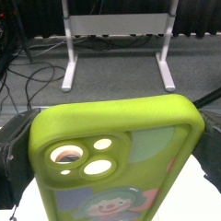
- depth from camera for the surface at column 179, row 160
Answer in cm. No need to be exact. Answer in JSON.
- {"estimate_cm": 10}
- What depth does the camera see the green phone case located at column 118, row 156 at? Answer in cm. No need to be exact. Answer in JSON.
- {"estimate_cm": 9}
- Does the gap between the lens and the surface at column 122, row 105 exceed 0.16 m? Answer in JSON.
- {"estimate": false}
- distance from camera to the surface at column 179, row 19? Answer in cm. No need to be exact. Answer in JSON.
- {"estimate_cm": 190}
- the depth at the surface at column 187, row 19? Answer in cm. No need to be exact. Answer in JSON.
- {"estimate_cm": 190}
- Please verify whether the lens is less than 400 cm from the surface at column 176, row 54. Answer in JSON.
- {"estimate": true}
